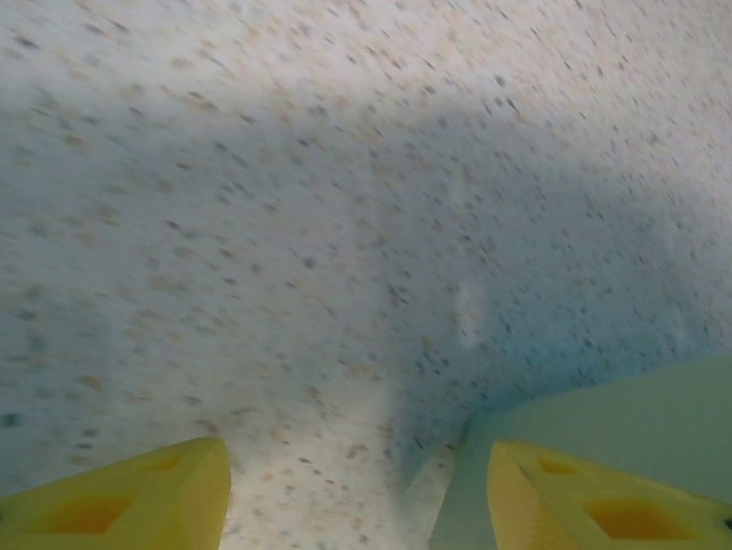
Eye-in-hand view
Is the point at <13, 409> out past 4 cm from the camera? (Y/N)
Y
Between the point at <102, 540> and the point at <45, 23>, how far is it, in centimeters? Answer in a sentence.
The distance separating the point at <45, 23> and the point at <102, 540> is roughly 10.7 cm.
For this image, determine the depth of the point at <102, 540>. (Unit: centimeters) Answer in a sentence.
Looking through the camera, the point at <102, 540> is about 5.7 cm away.
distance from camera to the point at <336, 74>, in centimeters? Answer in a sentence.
From where the picture was taken, the point at <336, 74> is about 14.9 cm away.
